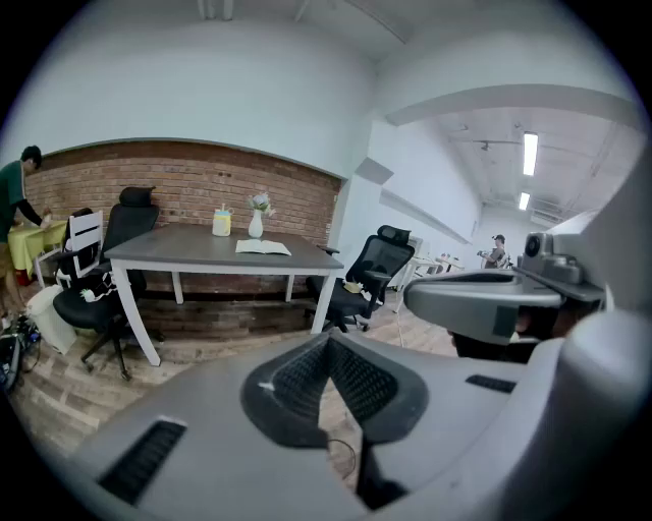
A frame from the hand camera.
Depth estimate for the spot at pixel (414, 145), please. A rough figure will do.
Around 1.7 m.
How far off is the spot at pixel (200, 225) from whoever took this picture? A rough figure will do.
Around 1.0 m.
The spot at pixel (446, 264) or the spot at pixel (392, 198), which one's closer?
The spot at pixel (392, 198).
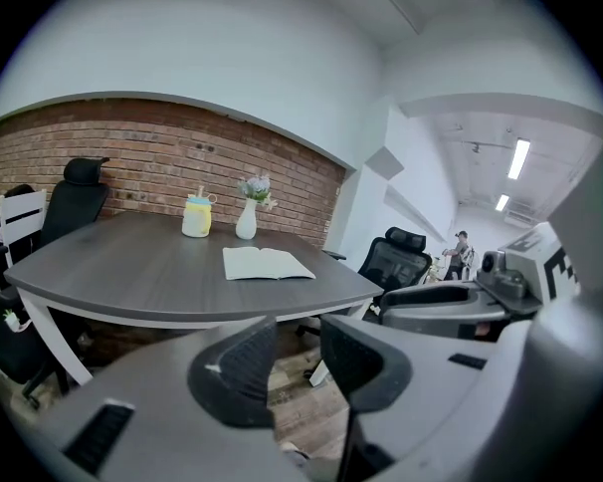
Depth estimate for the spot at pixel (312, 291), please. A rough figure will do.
Around 0.4 m.
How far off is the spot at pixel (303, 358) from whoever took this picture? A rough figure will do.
Around 0.9 m.
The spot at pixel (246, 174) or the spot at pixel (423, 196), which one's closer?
The spot at pixel (246, 174).
